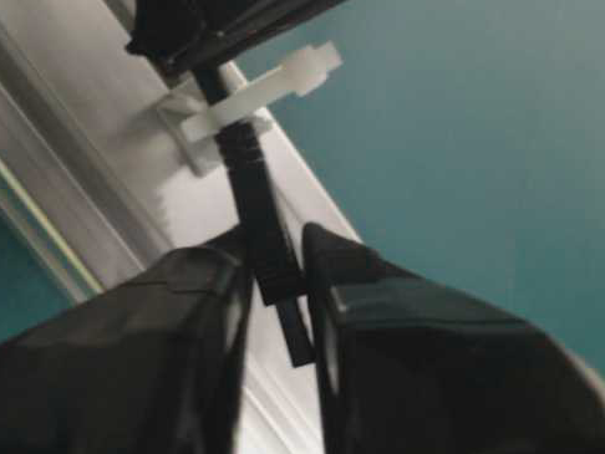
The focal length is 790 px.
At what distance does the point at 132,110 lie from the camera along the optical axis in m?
0.169

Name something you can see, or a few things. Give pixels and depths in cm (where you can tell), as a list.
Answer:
- plug (267, 227): 15.5 cm
- ring (257, 102)

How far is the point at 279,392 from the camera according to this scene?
0.178 m

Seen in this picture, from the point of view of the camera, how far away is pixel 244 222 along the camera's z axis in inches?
6.12

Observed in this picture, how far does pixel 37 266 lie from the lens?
0.596 feet

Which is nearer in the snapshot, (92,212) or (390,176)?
(92,212)

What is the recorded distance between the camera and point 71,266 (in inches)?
6.38

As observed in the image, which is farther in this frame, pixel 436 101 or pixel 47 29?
pixel 436 101

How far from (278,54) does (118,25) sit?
61 mm

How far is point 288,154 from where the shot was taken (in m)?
0.185

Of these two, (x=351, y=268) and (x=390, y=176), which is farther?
(x=390, y=176)

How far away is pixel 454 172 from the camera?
0.809ft

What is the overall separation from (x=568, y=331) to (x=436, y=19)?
4.34 inches

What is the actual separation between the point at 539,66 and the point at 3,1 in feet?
0.597

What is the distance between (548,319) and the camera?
0.847 feet

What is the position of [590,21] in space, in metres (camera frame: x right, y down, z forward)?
(0.105, -0.075, 0.289)

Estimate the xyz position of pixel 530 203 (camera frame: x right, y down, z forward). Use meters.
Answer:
(0.075, -0.008, 0.261)

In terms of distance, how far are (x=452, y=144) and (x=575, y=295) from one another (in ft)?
0.223
